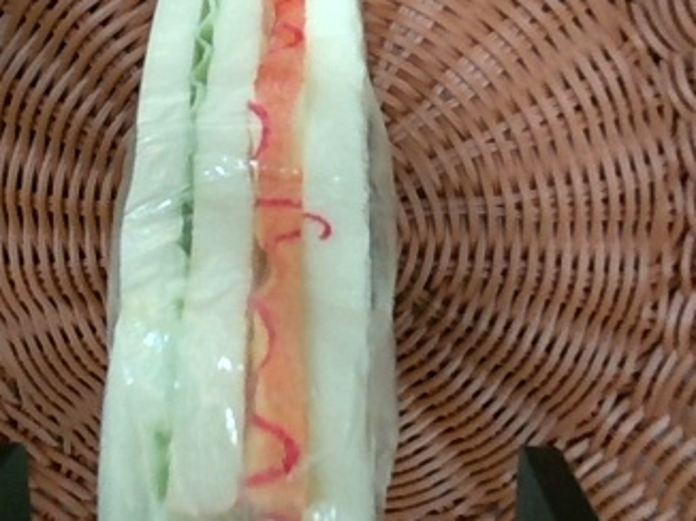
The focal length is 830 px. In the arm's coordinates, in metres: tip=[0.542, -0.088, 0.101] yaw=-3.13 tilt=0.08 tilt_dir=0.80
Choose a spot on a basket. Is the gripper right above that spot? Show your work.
Basket: at (630, 48)
Spot straight below the gripper: (279, 457)
Gap right in the picture ≈ 0.088 m
Gap up in the picture ≈ 0.075 m
Picture right, in the arm's axes = (cos(yaw), sin(yaw)) = (cos(-3.13), sin(-3.13)) = (-1.000, -0.012)
Picture up, in the arm's axes = (-sin(yaw), cos(yaw)) = (0.012, -1.000)
Move = gap right × picture right + gap up × picture up = 0.088 × (-1.000, -0.012) + 0.075 × (0.012, -1.000) = (-0.087, -0.076) m
Target = tip + move = (0.542, -0.088) + (-0.087, -0.076) = (0.455, -0.164) m
Length of the move = √((-0.087)² + (-0.076)²) = 0.116 m
Lined up (within 0.02 m)? 0.116 ≥ 0.02, so no
